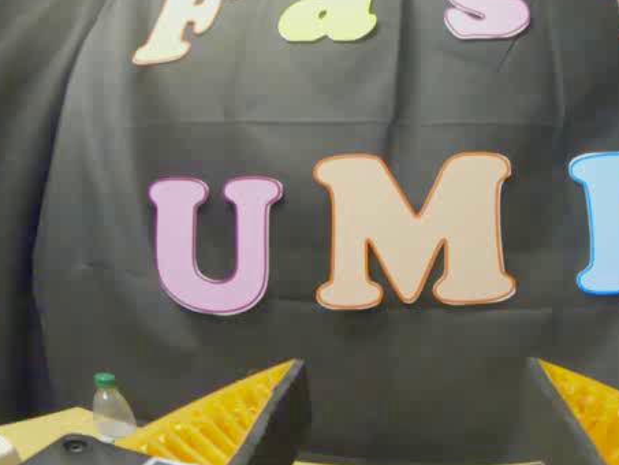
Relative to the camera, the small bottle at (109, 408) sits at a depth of 56.8 cm.
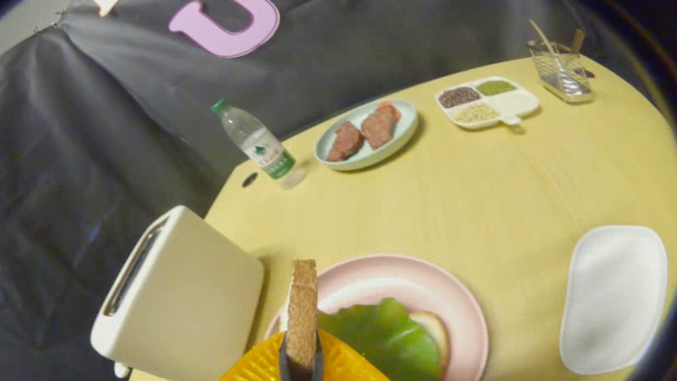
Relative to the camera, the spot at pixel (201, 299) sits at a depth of 24.3 cm.
